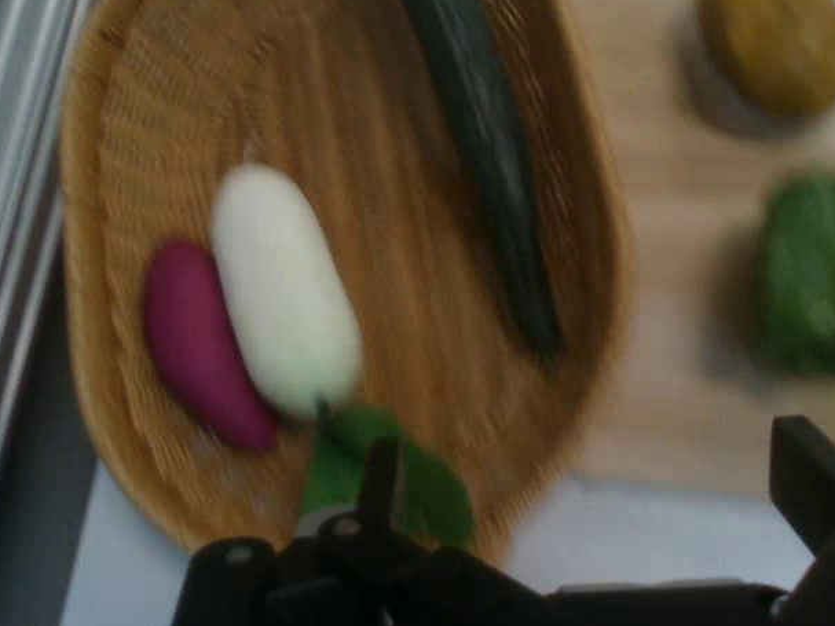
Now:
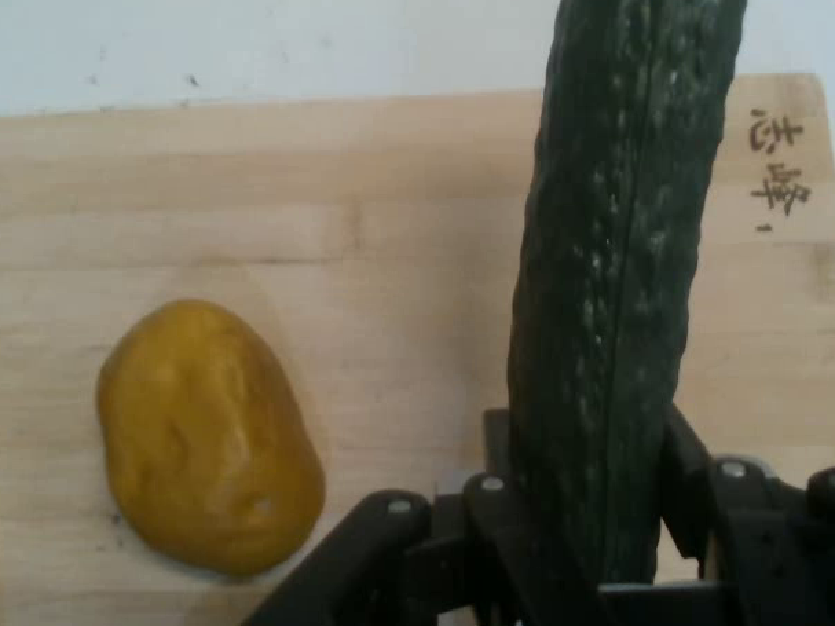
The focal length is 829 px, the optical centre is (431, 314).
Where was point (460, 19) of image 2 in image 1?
out of view
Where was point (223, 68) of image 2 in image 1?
out of view
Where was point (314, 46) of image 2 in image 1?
out of view
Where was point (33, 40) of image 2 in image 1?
out of view
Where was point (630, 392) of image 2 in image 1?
out of view
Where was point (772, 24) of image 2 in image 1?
out of view
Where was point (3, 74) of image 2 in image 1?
out of view
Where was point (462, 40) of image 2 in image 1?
out of view
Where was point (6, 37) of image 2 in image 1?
out of view
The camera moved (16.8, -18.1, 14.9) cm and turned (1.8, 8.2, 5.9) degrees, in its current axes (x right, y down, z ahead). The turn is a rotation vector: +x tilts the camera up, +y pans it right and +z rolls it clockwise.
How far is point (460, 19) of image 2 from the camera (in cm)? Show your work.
Match in image 1: out of view, so can't triangulate
Estimated depth ≈ 34.7 cm
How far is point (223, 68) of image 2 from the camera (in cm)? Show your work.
Match in image 1: out of view, so can't triangulate
Estimated depth ≈ 35.2 cm
